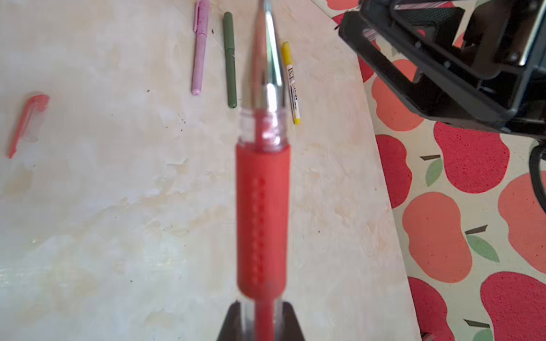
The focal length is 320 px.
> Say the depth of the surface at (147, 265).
29 centimeters, roughly.
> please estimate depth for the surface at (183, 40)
Close to 37 centimeters.
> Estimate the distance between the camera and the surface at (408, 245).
Somewhere near 83 centimeters.
